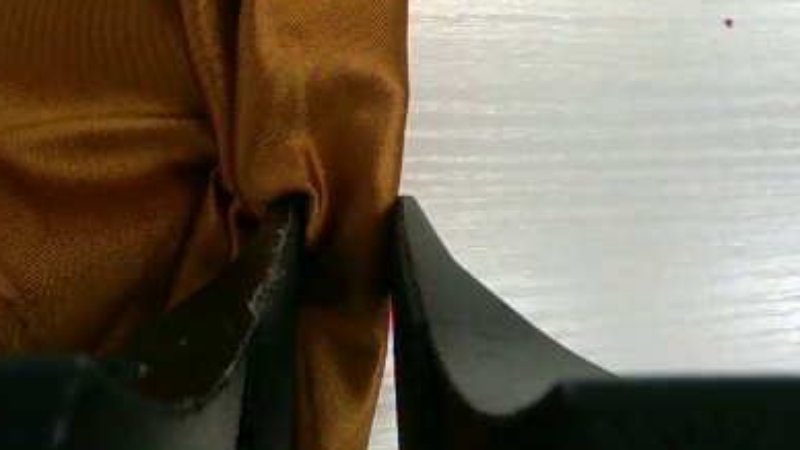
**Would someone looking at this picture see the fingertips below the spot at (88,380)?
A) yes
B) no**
B

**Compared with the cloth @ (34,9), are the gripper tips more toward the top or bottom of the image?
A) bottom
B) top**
A

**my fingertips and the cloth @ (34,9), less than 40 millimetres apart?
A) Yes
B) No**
B

